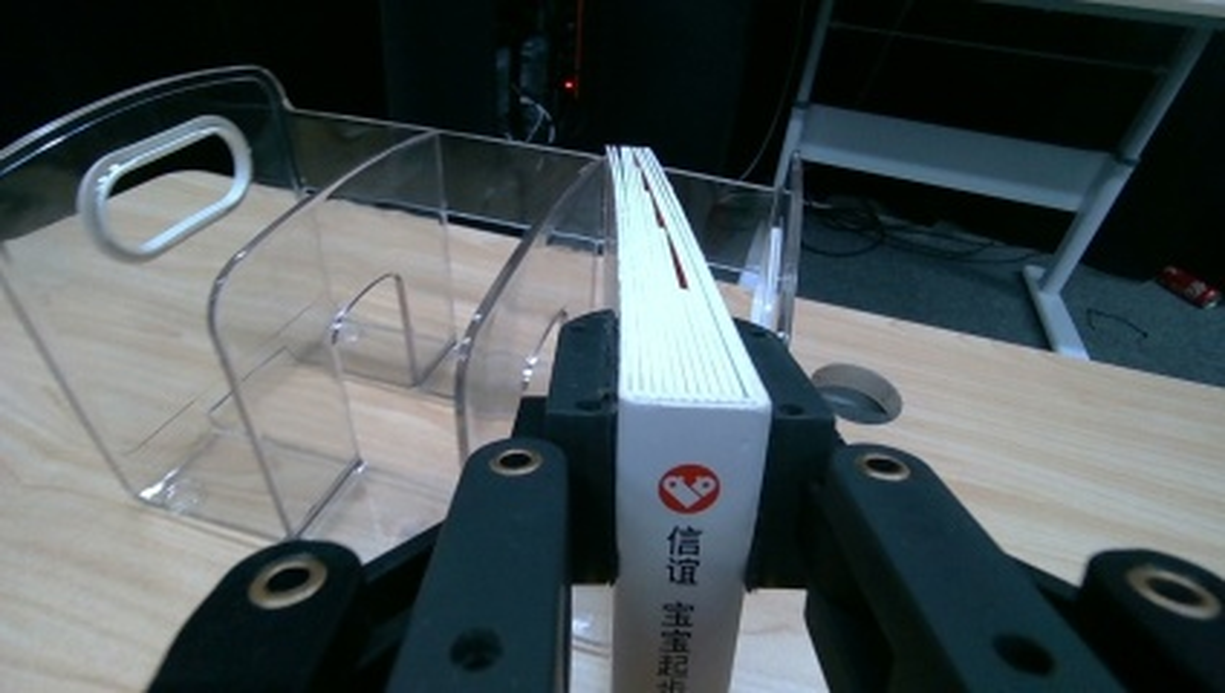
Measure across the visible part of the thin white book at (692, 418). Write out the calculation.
Real size ≈ 1.8 cm
Opposite edges: (619, 419), (769, 417)
Size in the image = √((769 − 619)² + (419 − 417)²) = 150 px
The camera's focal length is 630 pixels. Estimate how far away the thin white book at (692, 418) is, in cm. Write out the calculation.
Depth = focal length × real size / size in the image = 630 × 1.8 / 150 = 7.6 cm
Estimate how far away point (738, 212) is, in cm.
25.4
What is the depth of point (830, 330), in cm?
39.2
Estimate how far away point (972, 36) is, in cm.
149.5
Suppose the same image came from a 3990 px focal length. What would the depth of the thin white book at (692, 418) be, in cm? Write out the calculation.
Depth = focal length × real size / size in the image = 3990 × 1.8 / 150 = 47.9 cm
